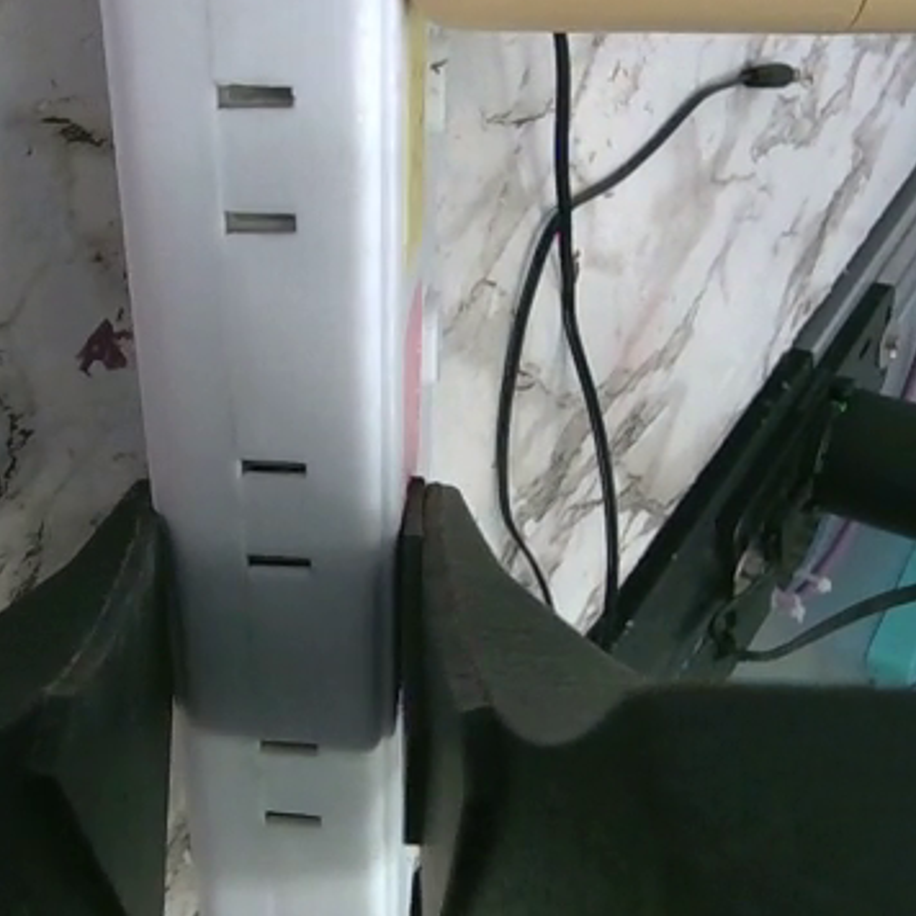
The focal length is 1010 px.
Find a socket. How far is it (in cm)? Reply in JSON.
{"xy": [263, 135], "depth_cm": 10.2}
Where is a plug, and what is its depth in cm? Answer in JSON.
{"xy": [770, 75], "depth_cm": 33.5}
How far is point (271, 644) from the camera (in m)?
0.13
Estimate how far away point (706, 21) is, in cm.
10.1
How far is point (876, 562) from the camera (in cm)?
63.9
